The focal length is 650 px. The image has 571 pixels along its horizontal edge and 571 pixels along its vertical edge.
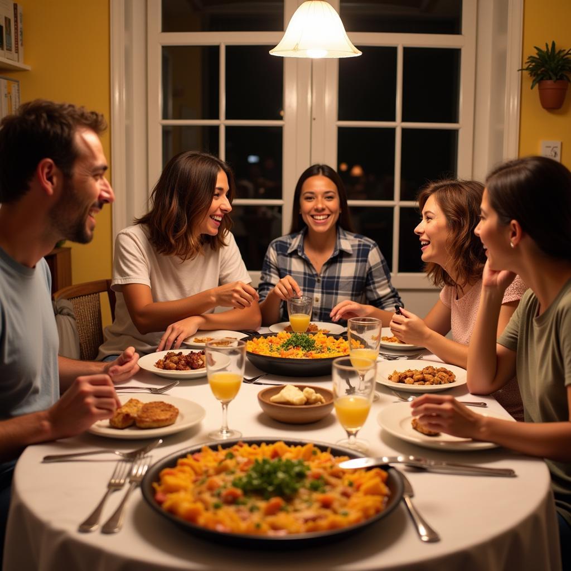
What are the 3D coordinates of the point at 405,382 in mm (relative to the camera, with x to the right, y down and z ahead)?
(317, 255, 1714)

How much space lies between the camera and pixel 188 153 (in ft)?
8.93

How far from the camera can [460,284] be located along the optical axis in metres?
2.31

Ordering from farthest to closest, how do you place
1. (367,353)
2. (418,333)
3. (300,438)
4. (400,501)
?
(418,333) > (367,353) > (300,438) > (400,501)

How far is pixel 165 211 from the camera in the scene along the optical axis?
2.61 m

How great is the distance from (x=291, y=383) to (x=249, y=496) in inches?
30.3

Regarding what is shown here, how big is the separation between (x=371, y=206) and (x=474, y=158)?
2.34 feet

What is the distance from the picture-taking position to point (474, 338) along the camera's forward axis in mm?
1717

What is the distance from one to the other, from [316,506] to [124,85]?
11.1 feet

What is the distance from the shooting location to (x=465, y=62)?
4016 mm

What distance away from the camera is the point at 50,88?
12.6ft

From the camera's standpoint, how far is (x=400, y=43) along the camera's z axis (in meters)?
3.98

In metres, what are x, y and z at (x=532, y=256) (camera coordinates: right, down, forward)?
(0.58, -0.07, 1.53)

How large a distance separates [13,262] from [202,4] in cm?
303

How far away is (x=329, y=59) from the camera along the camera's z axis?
4.01m

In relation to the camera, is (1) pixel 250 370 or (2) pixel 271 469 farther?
(1) pixel 250 370

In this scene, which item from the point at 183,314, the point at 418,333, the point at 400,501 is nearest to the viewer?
the point at 400,501

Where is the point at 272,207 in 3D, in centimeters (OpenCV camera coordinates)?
(-8, -50, 415)

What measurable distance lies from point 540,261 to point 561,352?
22cm

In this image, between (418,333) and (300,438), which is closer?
(300,438)

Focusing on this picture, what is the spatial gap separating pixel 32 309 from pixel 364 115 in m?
2.98

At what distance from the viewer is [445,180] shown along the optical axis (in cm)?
245

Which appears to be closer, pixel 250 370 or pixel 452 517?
pixel 452 517
